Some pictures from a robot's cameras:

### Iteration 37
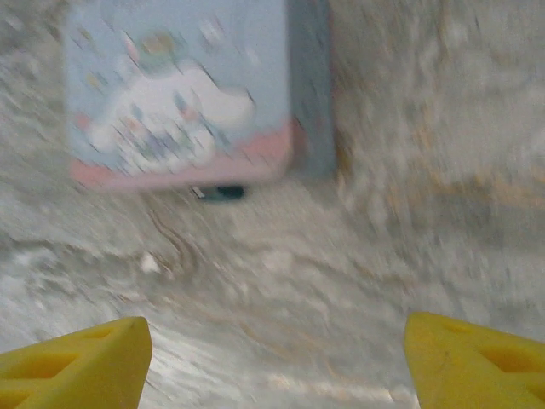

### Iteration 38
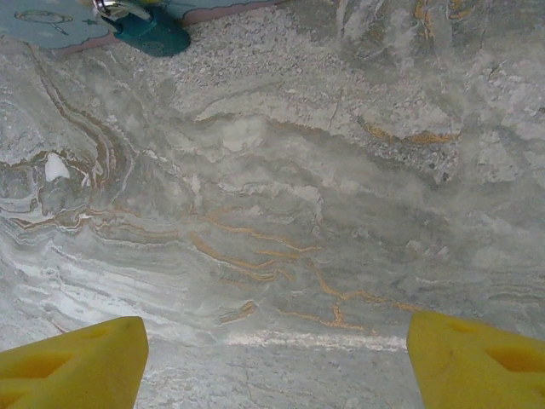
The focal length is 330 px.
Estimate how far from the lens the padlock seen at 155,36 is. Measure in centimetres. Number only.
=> 15.0
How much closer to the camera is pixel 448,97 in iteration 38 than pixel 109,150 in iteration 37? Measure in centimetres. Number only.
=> 8.3
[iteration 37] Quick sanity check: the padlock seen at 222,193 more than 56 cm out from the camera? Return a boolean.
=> False
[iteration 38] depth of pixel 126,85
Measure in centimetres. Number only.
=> 18.3
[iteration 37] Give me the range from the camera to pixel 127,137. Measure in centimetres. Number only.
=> 20.4
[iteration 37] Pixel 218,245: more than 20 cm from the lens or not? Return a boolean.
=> True
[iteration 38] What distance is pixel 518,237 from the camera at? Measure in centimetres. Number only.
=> 12.7
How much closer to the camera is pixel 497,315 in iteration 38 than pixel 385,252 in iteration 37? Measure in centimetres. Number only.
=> 7.3
